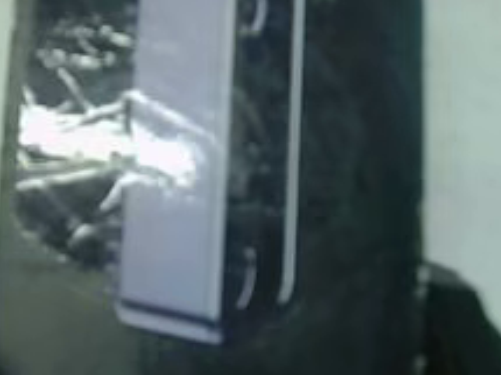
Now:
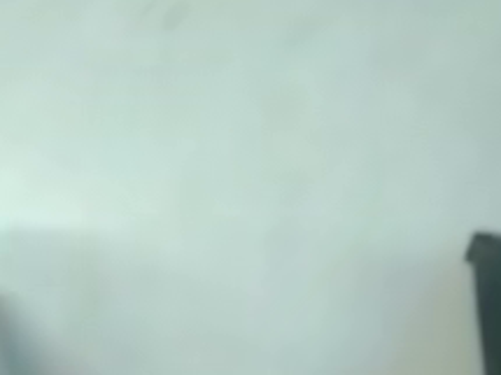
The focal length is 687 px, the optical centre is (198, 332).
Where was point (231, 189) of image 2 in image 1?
out of view
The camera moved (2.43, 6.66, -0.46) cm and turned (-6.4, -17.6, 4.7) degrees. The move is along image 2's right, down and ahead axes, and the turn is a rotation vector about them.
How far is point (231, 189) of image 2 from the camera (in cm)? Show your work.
In image 1: out of view, so can't triangulate
Depth ≈ 14.2 cm
